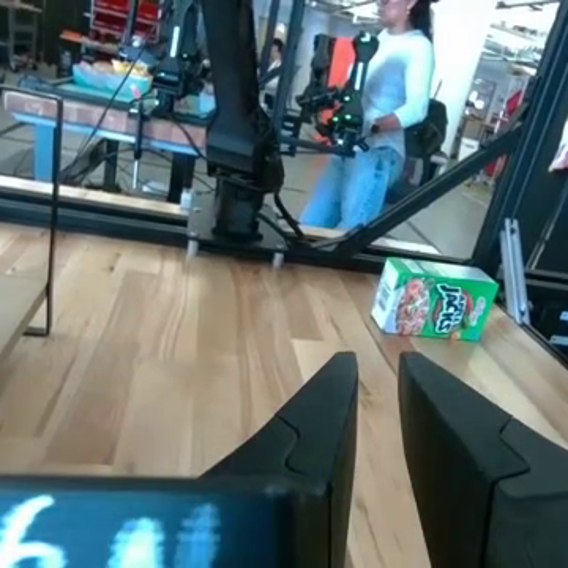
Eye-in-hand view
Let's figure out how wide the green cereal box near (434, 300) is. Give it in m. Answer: 0.079 m
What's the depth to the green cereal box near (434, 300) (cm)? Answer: 54.4 cm
